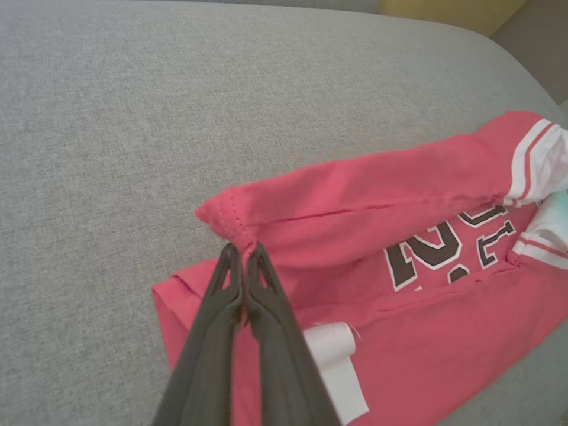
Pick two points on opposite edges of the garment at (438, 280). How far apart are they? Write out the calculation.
True size ≈ 16.9 cm
Opposite edges: (404, 151), (470, 396)
Size in the image = sqrt((470 - 404)^2 + (396 - 151)^2) = 254 px
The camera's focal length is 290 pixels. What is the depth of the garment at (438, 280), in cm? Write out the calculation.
Depth = focal length * true size / size in the image = 290 * 16.9 / 254 = 19.3 cm
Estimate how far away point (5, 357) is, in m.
0.126
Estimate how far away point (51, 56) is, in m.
0.198
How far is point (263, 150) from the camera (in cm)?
20.7
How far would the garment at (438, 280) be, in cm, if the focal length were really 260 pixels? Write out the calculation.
Depth = focal length * true size / size in the image = 260 * 16.9 / 254 = 17.3 cm
